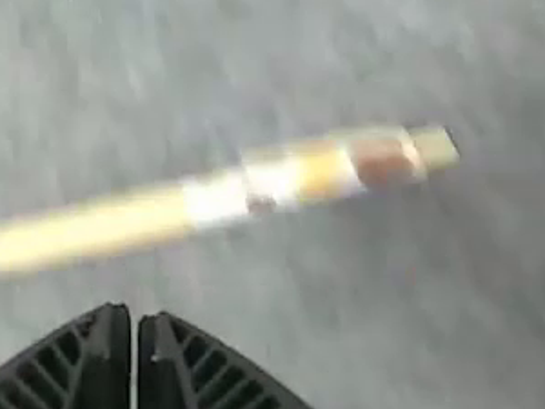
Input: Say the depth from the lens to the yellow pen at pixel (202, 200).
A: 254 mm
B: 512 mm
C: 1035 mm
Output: A
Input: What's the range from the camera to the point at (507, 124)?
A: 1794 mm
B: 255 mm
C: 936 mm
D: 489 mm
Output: B
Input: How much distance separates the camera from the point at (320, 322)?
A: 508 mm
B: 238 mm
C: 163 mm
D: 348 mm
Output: B
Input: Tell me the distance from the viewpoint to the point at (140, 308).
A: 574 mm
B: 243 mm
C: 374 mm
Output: B
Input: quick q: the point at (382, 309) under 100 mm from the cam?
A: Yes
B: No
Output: B
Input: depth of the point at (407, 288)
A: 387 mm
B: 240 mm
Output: B
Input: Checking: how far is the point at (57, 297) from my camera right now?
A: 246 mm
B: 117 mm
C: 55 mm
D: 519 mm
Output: A
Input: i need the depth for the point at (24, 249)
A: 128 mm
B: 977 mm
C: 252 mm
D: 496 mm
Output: C
